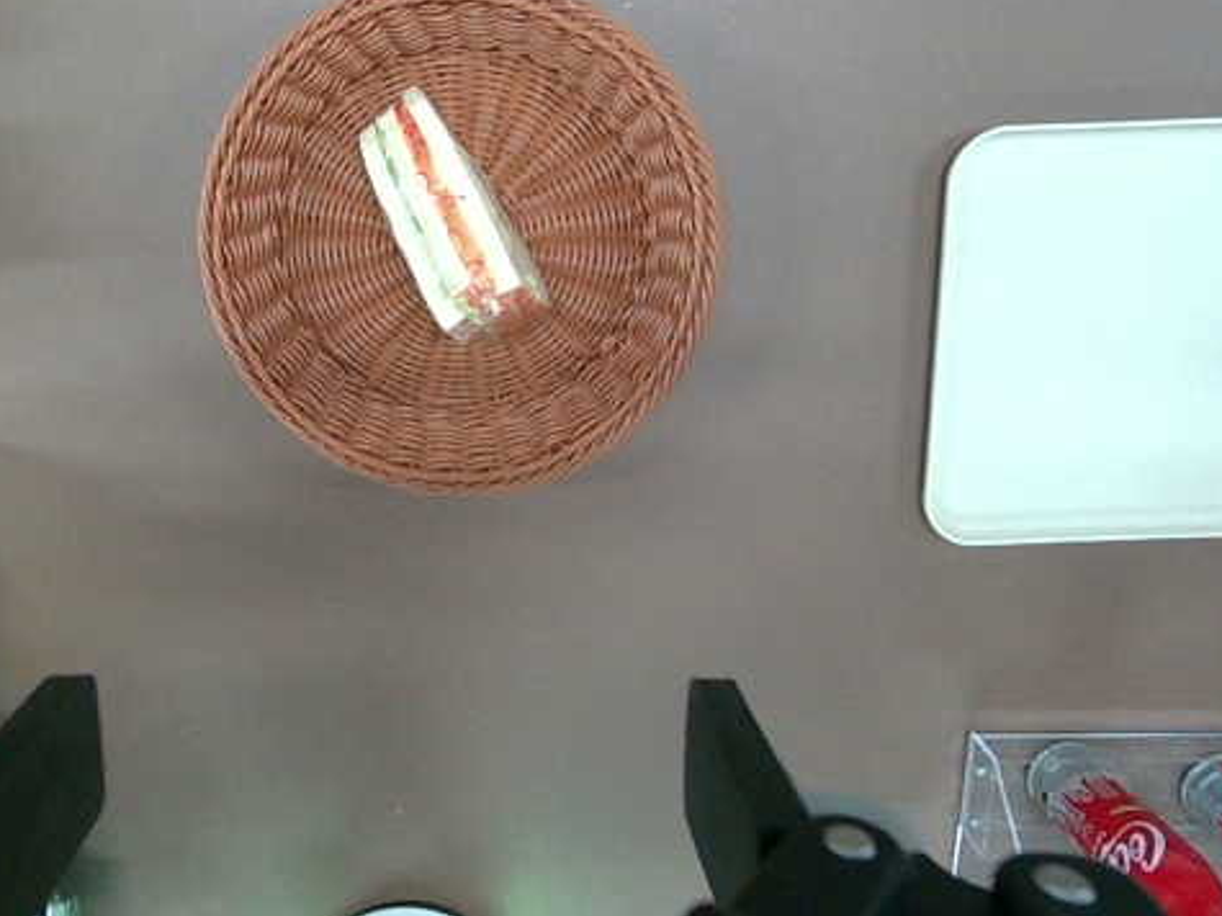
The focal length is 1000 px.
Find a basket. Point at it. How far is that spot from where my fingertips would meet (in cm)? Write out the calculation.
Where the fingertips would meet: pixel (401, 693), depth ≈ 16.3 cm
Basket: pixel (289, 335), depth ≈ 60.4 cm
Ahead = object depth - fingertip depth = 60.4 - 16.3 = 44.1 cm
Right of the fingertips ≈ -10.0 cm
Down from the fingertips ≈ -7.5 cm
Distance = √(ahead² + right² + down²) = √(44.1² + (-10.0)² + (-7.5)²) = 45.8 cm
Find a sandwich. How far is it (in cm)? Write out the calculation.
Position in the image: (448, 217)
Edges: (394, 236), (491, 188)
Span in pixels = √((491 - 394)² + (236 - 188)²) = 108 px
Physical span ≈ 5.7 cm
Distance from the camera = focal length × physical span / span in pixels = 1000 × 5.7 / 108 = 52.8 cm
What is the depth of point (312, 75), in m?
0.55
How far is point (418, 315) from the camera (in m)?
0.61
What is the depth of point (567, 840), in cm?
71.7
